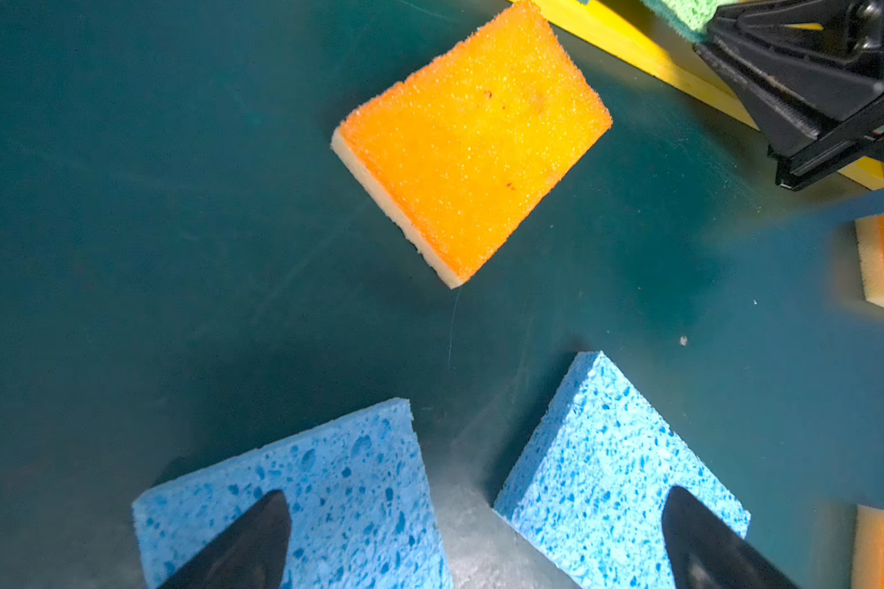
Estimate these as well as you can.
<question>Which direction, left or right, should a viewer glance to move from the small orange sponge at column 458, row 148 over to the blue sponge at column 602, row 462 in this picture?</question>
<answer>right</answer>
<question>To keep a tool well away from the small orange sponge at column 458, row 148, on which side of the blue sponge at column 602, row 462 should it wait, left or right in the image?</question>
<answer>right</answer>
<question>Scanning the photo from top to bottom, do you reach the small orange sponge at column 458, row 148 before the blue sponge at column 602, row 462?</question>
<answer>yes</answer>
